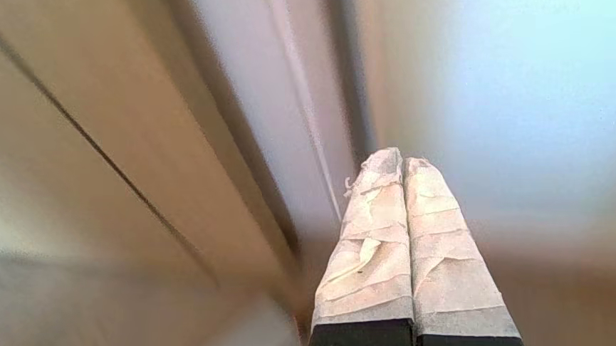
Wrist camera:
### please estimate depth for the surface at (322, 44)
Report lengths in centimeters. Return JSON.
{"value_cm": 53.3}

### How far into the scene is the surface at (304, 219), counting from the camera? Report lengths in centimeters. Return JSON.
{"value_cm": 85.1}

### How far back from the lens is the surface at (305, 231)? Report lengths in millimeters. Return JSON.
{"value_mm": 883}

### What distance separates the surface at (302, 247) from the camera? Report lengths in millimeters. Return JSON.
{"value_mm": 908}

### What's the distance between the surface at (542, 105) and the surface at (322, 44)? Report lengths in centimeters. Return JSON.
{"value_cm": 27.8}

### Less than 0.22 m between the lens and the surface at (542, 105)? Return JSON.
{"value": false}

